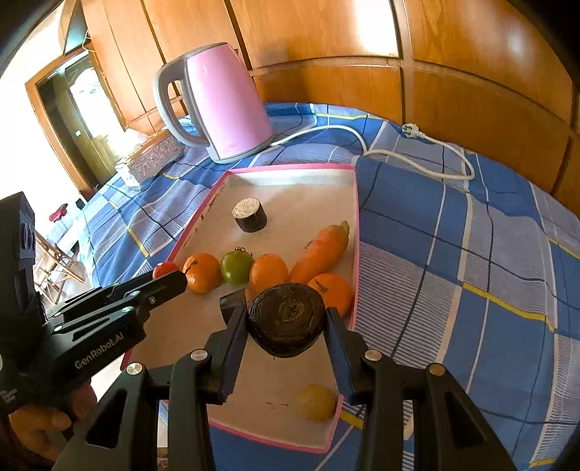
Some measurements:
1. From what you can see, is the dark brown round fruit at (286, 317) narrow enough to fit between fingers opened to 2 cm? Yes or no?
No.
2. For the tomato at (162, 269) to reach the pink kettle, which vertical direction in the image does it need to move?
up
3. Moving the tomato at (162, 269) horizontally to reach the carrot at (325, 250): right or left?
right
4. Look at the tomato at (162, 269): is the dark brown round fruit at (286, 317) to its left or its right in the photo?
right
